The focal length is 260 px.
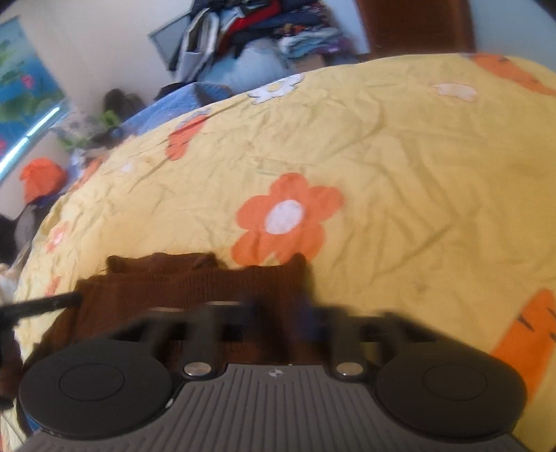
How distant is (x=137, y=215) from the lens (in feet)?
1.072

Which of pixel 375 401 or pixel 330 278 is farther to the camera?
pixel 330 278

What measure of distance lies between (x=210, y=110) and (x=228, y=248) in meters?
0.384

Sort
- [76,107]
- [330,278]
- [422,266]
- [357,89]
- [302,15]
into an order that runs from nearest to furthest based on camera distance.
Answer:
[422,266] < [330,278] < [357,89] < [302,15] < [76,107]

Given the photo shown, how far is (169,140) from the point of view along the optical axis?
18.12 inches

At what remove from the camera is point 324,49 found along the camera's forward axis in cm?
145.9

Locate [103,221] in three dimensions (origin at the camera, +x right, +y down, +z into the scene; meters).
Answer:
(-0.289, -0.020, 0.368)

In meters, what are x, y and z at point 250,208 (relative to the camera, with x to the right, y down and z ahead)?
(-0.023, -0.023, 0.239)

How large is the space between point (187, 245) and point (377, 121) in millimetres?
236

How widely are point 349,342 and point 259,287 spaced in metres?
0.092

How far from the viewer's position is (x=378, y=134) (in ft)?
0.753

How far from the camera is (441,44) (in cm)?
139.6

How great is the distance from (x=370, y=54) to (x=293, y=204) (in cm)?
219.8

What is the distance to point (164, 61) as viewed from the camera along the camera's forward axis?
1.943 metres

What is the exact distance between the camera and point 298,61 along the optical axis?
1.525 m

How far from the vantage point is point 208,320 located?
0.264 ft

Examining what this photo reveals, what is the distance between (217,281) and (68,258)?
0.392m

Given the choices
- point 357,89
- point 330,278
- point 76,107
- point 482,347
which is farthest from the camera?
point 76,107

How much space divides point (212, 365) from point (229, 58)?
1.867m

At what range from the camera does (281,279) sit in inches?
6.01

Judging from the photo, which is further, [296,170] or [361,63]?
[361,63]

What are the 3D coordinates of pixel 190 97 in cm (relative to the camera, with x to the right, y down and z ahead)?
(-27.8, -44.7, 73.9)

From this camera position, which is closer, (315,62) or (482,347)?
(482,347)
